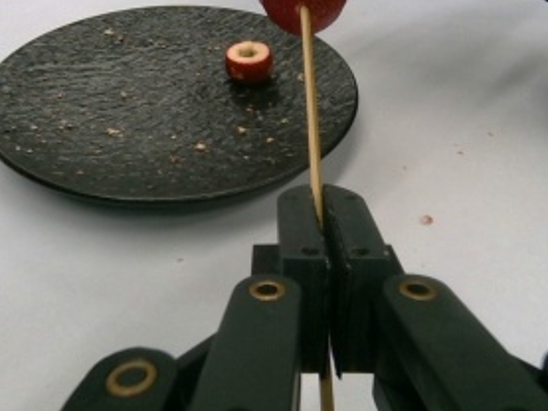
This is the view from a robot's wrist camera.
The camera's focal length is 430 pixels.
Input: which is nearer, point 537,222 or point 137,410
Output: Point 137,410.
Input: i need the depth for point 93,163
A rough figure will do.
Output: Around 204 millimetres.
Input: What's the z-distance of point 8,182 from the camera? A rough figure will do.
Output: Around 214 millimetres.
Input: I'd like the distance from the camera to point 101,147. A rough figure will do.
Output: Around 217 millimetres.
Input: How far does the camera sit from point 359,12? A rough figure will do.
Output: Around 392 millimetres.
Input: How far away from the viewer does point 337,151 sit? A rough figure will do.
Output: Around 247 millimetres.
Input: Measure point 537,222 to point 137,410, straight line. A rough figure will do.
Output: Around 219 millimetres.
